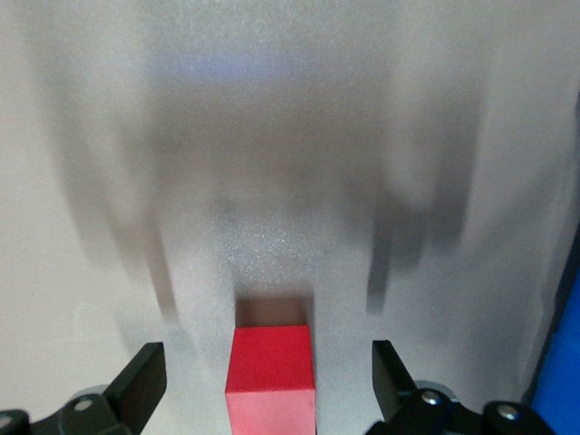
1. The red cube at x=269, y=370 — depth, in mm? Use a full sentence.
The range from the camera to the red cube at x=269, y=370 is 139 mm.
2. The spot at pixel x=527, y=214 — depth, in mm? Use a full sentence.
The range from the camera to the spot at pixel x=527, y=214 is 145 mm.
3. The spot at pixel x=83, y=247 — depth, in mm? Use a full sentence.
The range from the camera to the spot at pixel x=83, y=247 is 144 mm.
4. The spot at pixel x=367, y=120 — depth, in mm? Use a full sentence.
The range from the camera to the spot at pixel x=367, y=120 is 126 mm.
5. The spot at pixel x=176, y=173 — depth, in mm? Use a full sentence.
The range from the camera to the spot at pixel x=176, y=173 is 132 mm.
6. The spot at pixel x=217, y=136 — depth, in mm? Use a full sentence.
The range from the camera to the spot at pixel x=217, y=136 is 126 mm.
